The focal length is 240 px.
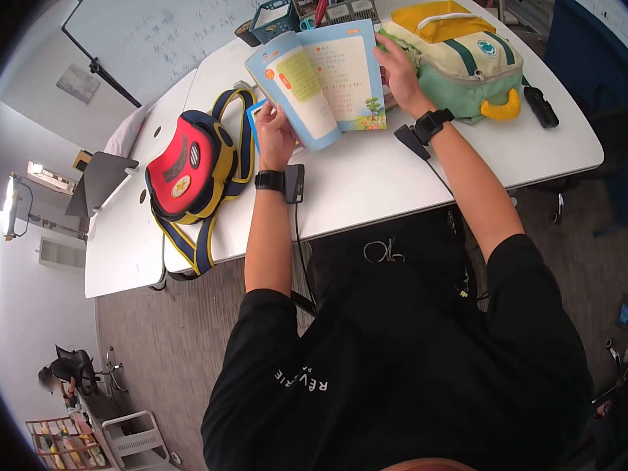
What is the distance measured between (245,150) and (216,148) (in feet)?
0.315

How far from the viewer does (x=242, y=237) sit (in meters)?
0.497

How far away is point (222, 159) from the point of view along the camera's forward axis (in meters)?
0.502

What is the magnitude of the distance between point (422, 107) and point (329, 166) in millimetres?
208

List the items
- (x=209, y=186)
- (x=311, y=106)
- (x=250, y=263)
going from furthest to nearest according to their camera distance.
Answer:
(x=209, y=186) → (x=250, y=263) → (x=311, y=106)

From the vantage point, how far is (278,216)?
42.0 cm

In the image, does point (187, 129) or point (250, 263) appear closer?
point (250, 263)

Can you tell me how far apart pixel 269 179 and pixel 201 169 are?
0.603ft

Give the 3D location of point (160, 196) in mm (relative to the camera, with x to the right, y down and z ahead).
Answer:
(-389, -97, 513)

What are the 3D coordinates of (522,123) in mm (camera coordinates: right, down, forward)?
(380, -211, 281)

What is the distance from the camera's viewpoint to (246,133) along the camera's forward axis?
0.584 metres

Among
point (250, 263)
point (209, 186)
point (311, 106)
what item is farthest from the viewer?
point (209, 186)

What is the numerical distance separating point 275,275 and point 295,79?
0.323 metres

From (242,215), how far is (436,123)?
41.5cm

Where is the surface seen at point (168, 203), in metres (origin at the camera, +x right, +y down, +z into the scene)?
(-0.349, -0.074, 0.494)

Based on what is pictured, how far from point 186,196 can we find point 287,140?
0.853ft

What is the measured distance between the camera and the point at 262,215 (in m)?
0.414

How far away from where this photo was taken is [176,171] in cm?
55.6

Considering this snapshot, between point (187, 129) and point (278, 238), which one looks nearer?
point (278, 238)

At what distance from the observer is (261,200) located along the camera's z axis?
1.375 ft

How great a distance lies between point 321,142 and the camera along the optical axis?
15.96 inches

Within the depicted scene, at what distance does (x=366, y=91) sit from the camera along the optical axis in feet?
1.175
